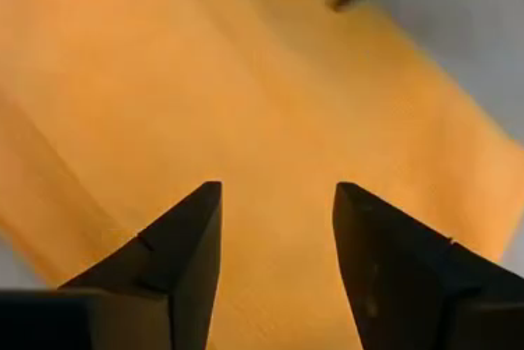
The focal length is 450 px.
Lining up with the orange towel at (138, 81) — what's the left/right and up/down move for the gripper? Adjust 44 millimetres to the left and 19 millimetres up.
What is the forward (approach-axis) distance from the jaw tips to the orange towel? About 49 millimetres along the axis.
